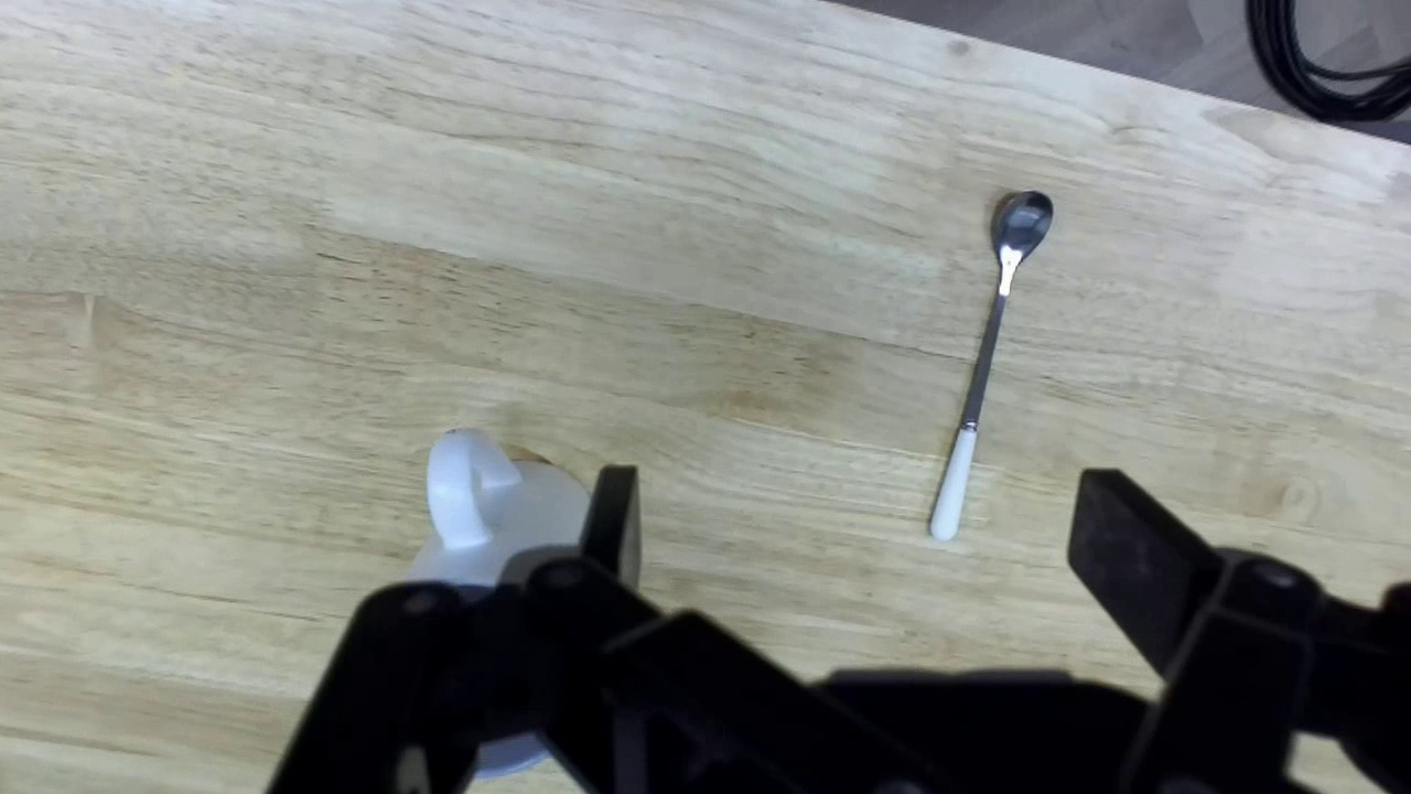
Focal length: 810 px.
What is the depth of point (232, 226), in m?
0.363
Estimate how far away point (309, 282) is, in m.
0.372
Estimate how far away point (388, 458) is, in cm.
39.9
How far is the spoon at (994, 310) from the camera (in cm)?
39.4
